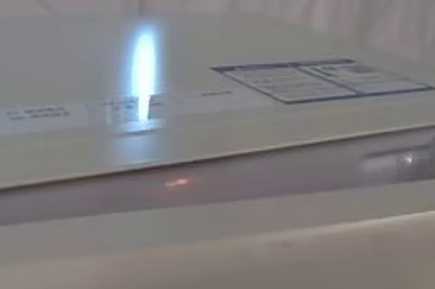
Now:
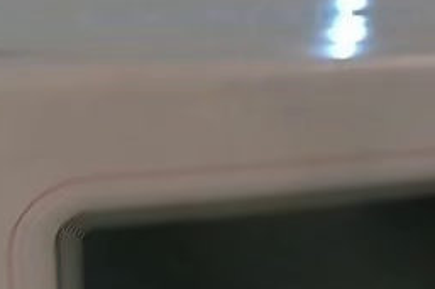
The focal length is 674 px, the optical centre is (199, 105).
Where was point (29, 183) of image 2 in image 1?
out of view
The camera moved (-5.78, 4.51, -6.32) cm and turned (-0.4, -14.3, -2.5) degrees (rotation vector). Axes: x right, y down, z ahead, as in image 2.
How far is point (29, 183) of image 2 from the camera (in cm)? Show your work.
In image 1: out of view, so can't triangulate
Depth: about 21.8 cm
